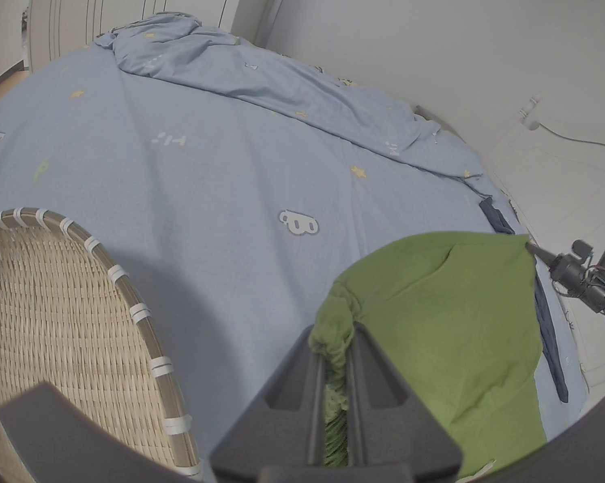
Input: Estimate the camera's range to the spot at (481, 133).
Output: 987 mm
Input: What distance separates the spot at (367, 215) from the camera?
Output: 316 mm
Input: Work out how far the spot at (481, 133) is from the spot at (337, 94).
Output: 1294 mm
